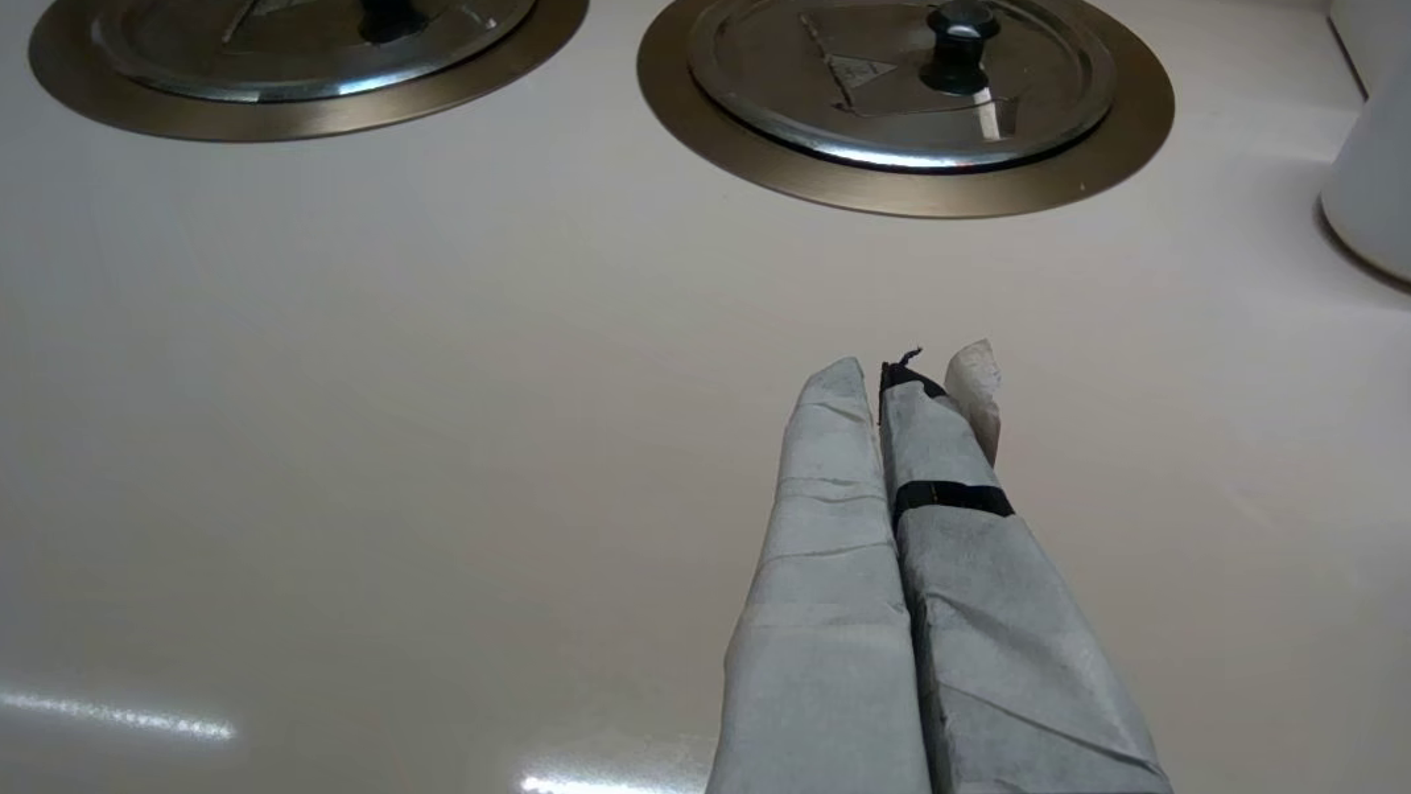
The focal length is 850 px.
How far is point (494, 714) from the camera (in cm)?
22.8
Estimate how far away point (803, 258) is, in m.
0.354
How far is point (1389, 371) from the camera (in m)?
0.323
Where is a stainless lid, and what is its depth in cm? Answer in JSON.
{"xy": [902, 65], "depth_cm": 45.0}
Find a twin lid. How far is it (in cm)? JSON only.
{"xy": [314, 0], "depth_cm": 46.8}
